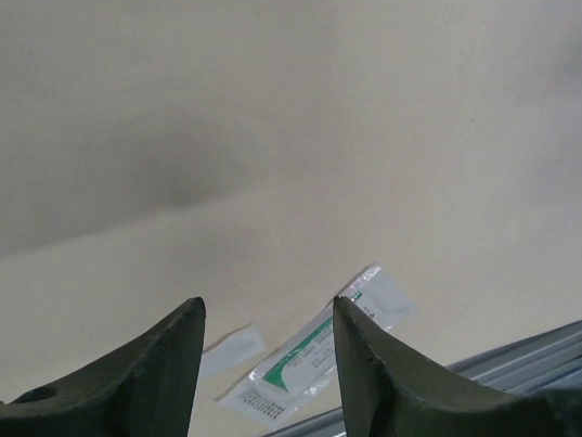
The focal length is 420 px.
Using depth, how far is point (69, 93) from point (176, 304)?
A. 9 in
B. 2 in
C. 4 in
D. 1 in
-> C.
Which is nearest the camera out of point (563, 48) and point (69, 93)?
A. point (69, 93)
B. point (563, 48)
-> A.
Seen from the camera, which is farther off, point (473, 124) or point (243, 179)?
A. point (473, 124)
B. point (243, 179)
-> A.
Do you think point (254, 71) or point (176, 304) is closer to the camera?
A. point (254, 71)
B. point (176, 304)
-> A.
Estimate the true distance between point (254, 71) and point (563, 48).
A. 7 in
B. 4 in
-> A.
